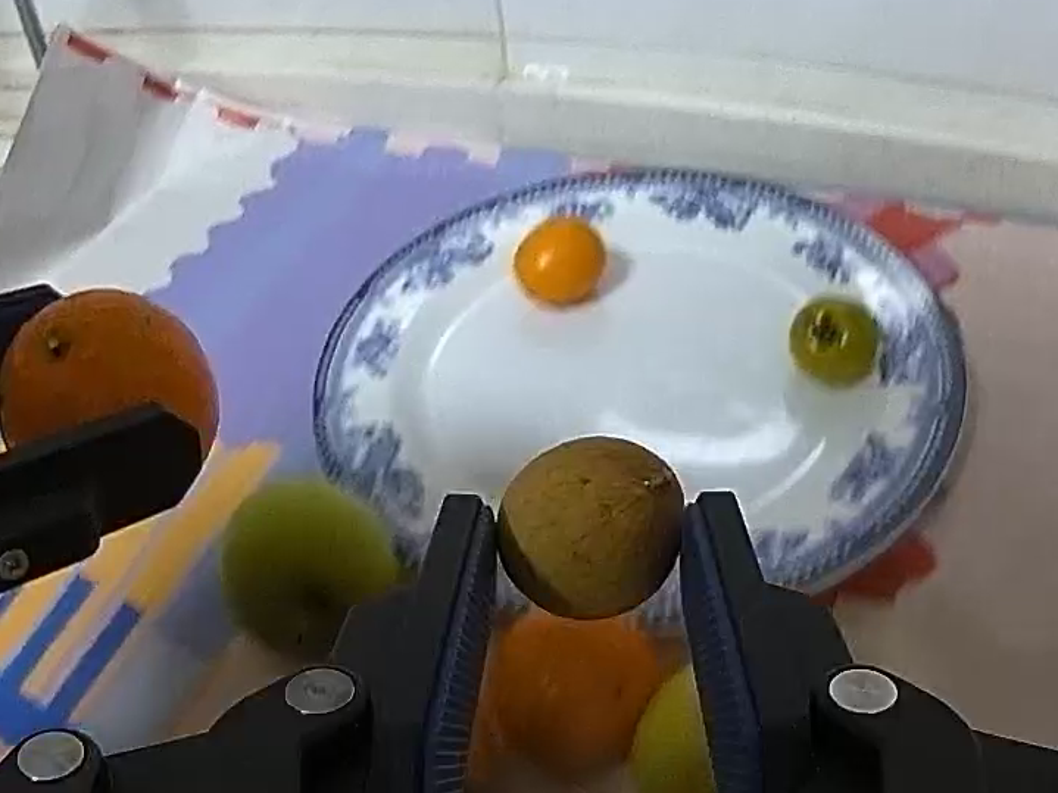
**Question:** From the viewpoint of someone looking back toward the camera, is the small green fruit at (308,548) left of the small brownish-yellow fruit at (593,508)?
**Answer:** No.

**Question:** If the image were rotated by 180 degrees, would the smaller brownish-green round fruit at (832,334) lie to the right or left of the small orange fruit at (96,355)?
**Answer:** Left.

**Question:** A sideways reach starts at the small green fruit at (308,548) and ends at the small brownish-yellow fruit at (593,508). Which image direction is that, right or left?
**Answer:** Right.

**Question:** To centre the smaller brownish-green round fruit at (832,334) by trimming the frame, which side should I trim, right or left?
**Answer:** Left.

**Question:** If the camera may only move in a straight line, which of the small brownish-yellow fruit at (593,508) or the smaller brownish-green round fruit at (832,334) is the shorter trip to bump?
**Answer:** The small brownish-yellow fruit.

